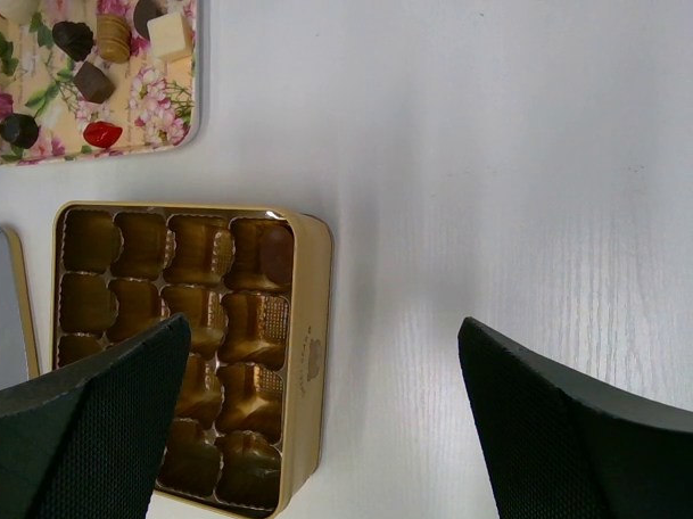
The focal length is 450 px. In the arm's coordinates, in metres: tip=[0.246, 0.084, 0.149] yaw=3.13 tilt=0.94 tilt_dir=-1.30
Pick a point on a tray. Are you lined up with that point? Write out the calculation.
Tray: pixel (29, 73)
Spot straight below the gripper: (403, 304)
Offset right in the picture ≈ -0.318 m
Offset up in the picture ≈ 0.185 m
Picture right, in the arm's axes = (cos(yaw), sin(yaw)) = (cos(3.13), sin(3.13)) = (-1.000, 0.012)
Picture up, in the arm's axes = (-sin(yaw), cos(yaw)) = (-0.012, -1.000)
Move = offset right × picture right + offset up × picture up = -0.318 × (-1.000, 0.012) + 0.185 × (-0.012, -1.000) = (0.316, -0.189) m
Goal = tip + move = (0.246, 0.084) + (0.316, -0.189) = (0.562, -0.105) m
Length of the move = √(0.316² + (-0.189)²) = 0.368 m
Lined up (within 0.02 m)? 0.368 ≥ 0.02, so no
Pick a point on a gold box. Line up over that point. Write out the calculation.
Gold box: pixel (135, 264)
Spot straight below the gripper: (403, 304)
Offset right in the picture ≈ -0.171 m
Offset up in the picture ≈ 0.023 m
Picture right, in the arm's axes = (cos(yaw), sin(yaw)) = (cos(3.13), sin(3.13)) = (-1.000, 0.012)
Picture up, in the arm's axes = (-sin(yaw), cos(yaw)) = (-0.012, -1.000)
Move = offset right × picture right + offset up × picture up = -0.171 × (-1.000, 0.012) + 0.023 × (-0.012, -1.000) = (0.171, -0.025) m
Goal = tip + move = (0.246, 0.084) + (0.171, -0.025) = (0.417, 0.059) m
Length of the move = √(0.171² + (-0.025)²) = 0.173 m
Already lined up (within 0.02 m)? 0.173 ≥ 0.02, so no
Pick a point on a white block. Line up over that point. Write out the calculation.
White block: pixel (171, 33)
Spot straight below the gripper: (403, 304)
Offset right in the picture ≈ -0.157 m
Offset up in the picture ≈ 0.183 m
Picture right, in the arm's axes = (cos(yaw), sin(yaw)) = (cos(3.13), sin(3.13)) = (-1.000, 0.012)
Picture up, in the arm's axes = (-sin(yaw), cos(yaw)) = (-0.012, -1.000)
Move = offset right × picture right + offset up × picture up = -0.157 × (-1.000, 0.012) + 0.183 × (-0.012, -1.000) = (0.155, -0.185) m
Goal = tip + move = (0.246, 0.084) + (0.155, -0.185) = (0.401, -0.101) m
Length of the move = √(0.155² + (-0.185)²) = 0.241 m
Already lined up (within 0.02 m)? 0.241 ≥ 0.02, so no
